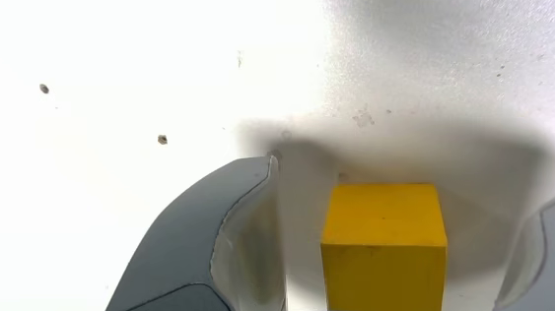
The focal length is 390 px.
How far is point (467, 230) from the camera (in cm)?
15.7
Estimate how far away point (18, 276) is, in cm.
25.3
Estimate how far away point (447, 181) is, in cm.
14.8
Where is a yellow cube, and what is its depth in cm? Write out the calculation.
Position in the image: (384, 239)
Edge pixels: (321, 253), (446, 253)
Span in the image = 446 - 321 = 125 px
Physical span ~ 3.7 cm
Distance = focal length * physical span / span in the image = 390 * 3.7 / 125 = 11.5 cm
